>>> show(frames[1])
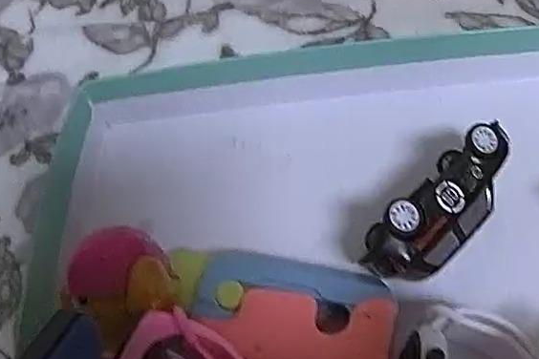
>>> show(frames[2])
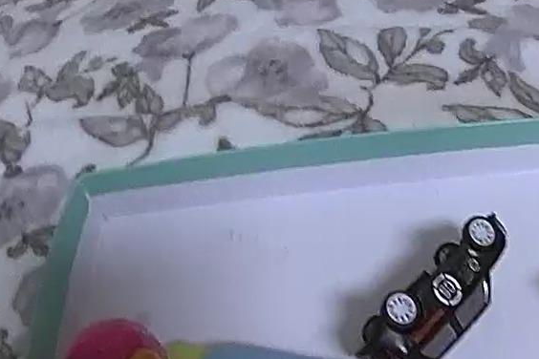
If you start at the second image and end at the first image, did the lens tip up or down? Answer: down
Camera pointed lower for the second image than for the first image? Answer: no
